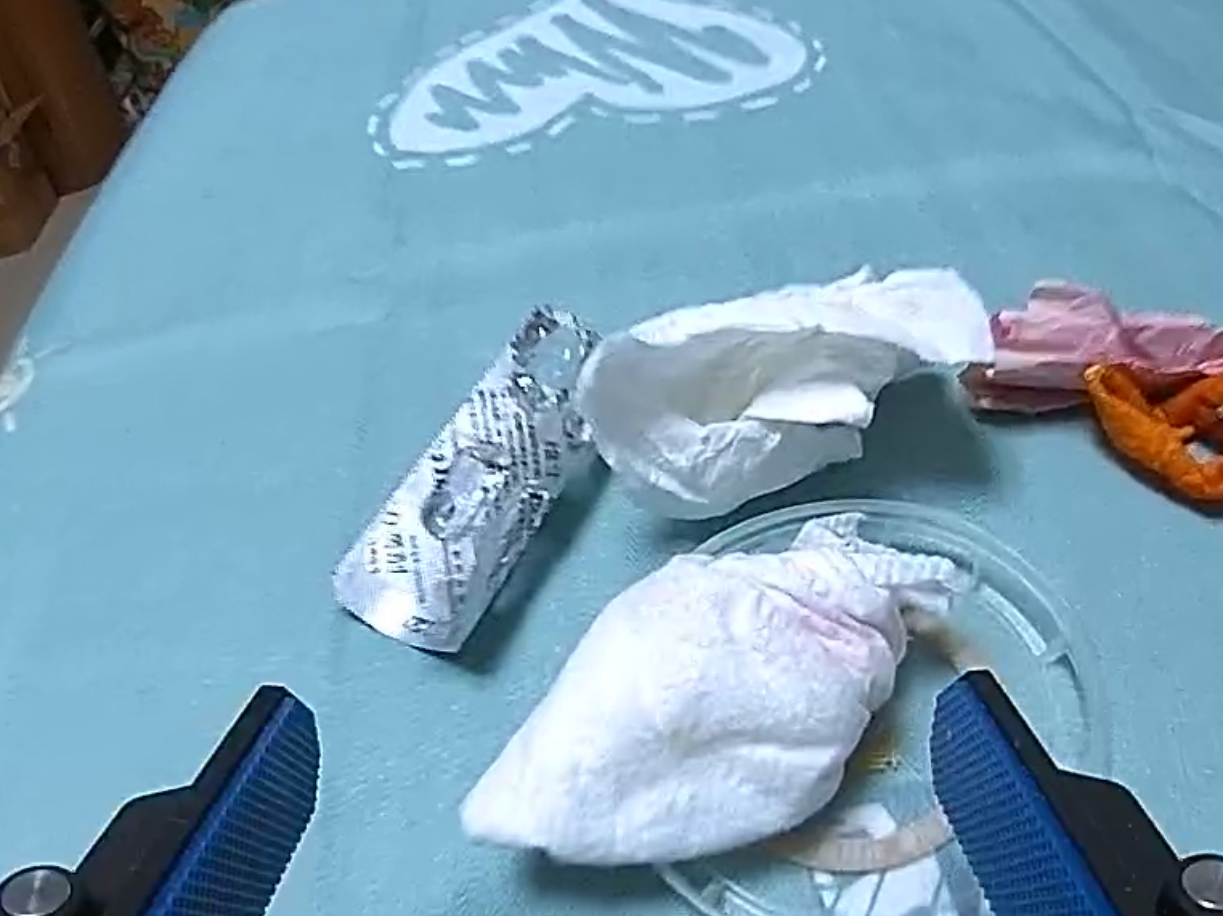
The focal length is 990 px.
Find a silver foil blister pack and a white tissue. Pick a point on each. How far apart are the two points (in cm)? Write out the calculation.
Silver foil blister pack: at (442, 546), depth ~ 18.4 cm
White tissue: at (708, 408), depth ~ 18.4 cm
Offset in the image plane ~ 5.6 cm
Depth offset = 18.4 - 18.4 = 0.0 cm
Straight-line distance = sqrt(offset in the image plane**2 + depth offset**2) = sqrt(5.6**2 + 0.0**2) = 5.6 cm
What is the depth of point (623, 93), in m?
0.336
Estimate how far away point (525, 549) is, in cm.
19.5
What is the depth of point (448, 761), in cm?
17.6
